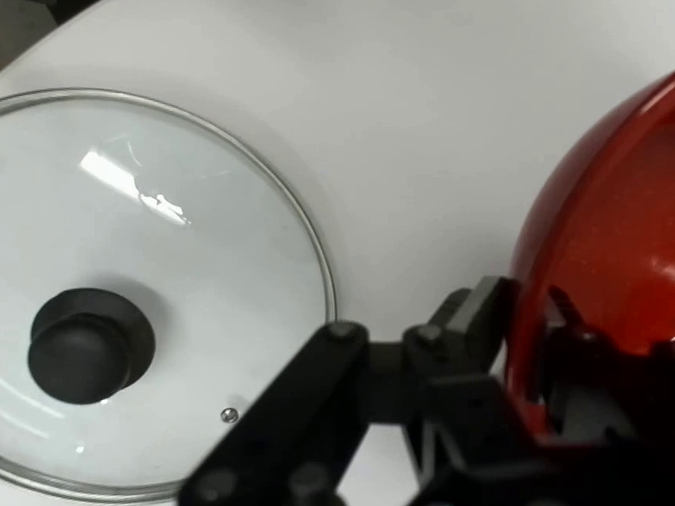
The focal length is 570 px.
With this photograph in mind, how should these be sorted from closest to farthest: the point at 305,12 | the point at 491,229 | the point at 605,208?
the point at 605,208 → the point at 305,12 → the point at 491,229

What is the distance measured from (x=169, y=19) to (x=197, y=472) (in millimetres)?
252

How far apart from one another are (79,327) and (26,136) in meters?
0.099

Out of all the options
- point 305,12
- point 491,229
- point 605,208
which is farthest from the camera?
point 491,229

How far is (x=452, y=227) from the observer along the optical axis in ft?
1.068

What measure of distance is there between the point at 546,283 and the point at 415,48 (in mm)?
191

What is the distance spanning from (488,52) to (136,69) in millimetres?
178

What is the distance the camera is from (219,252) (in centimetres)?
32.6

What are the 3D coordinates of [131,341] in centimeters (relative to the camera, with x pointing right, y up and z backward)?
(-10.6, -4.6, -31.2)

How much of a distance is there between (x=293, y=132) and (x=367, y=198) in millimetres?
53

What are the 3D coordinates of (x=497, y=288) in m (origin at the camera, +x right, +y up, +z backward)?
(0.043, -0.010, -0.151)

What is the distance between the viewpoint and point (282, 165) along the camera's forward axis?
31.2cm

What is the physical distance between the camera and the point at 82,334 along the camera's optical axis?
291mm

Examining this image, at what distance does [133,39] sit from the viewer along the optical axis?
28.9 cm

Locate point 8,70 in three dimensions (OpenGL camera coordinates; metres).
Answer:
(-0.157, 0.088, -0.294)

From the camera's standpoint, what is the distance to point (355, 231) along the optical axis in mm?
326

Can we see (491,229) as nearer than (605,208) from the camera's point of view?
No

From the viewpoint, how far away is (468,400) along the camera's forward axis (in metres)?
0.098

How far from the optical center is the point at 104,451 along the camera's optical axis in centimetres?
36.8

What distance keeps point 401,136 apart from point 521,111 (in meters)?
0.067

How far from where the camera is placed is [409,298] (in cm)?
34.0

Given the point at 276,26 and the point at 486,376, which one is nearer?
the point at 486,376

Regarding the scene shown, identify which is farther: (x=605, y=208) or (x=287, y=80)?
(x=287, y=80)
